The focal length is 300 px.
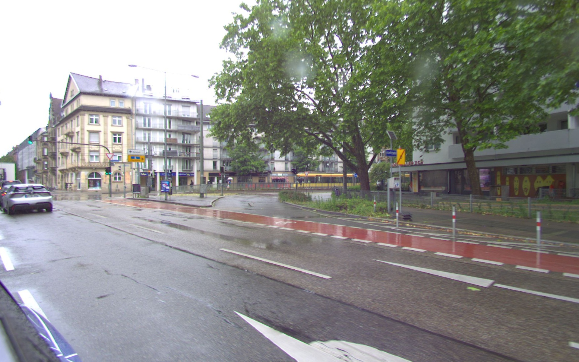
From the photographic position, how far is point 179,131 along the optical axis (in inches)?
2524

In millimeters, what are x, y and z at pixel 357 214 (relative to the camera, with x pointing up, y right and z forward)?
(-1583, 3462, 14303)

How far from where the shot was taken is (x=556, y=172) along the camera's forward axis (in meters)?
23.8

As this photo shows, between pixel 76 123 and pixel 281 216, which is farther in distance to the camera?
pixel 76 123

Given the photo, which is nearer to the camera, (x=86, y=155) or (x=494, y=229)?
(x=494, y=229)

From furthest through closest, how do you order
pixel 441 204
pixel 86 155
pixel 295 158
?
1. pixel 295 158
2. pixel 86 155
3. pixel 441 204

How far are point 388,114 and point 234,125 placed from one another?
11.0 m

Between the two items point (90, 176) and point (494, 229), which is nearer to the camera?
point (494, 229)

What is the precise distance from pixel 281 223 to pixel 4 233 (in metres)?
9.28

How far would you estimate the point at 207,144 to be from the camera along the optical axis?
231ft

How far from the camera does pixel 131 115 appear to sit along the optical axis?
6045cm

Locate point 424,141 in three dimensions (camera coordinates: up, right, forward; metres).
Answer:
(4.50, 16.53, 35.78)

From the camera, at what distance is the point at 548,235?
8.71m

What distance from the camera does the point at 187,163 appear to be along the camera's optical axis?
66.8 meters

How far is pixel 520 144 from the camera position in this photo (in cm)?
2551

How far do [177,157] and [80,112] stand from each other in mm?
18954

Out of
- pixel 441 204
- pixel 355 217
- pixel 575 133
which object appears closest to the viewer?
pixel 355 217

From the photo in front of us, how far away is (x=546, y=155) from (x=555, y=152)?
66cm

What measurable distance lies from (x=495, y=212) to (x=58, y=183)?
286ft

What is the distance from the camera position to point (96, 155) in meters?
58.6

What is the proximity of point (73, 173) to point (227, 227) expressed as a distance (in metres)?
64.7

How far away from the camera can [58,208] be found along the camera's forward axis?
19.0 metres

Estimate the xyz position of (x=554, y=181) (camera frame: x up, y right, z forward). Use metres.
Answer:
(-0.11, 20.56, 22.94)
